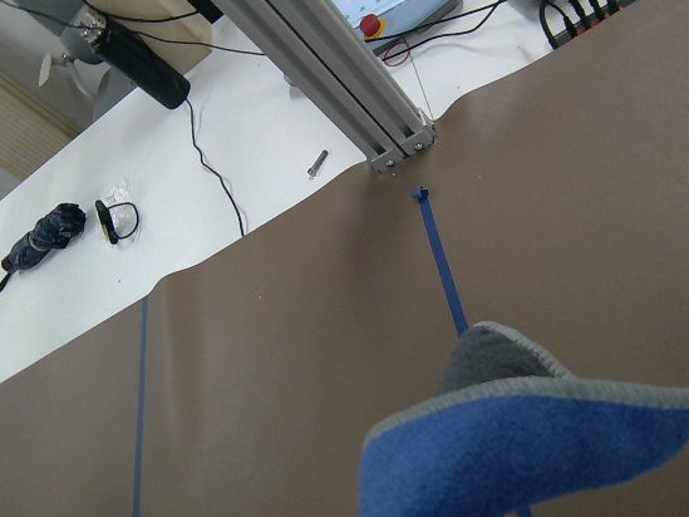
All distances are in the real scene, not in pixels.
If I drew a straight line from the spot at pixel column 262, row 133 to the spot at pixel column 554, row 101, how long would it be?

The distance is about 0.530 meters.

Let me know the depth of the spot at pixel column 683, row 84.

Maybe 0.451 meters.

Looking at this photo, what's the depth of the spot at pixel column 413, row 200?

The depth is 0.557 meters.

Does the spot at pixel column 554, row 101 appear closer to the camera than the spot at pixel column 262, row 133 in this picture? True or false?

true

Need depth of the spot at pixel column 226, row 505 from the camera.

Its depth is about 0.540 meters.

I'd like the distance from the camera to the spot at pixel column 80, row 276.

It's about 1.089 meters away.

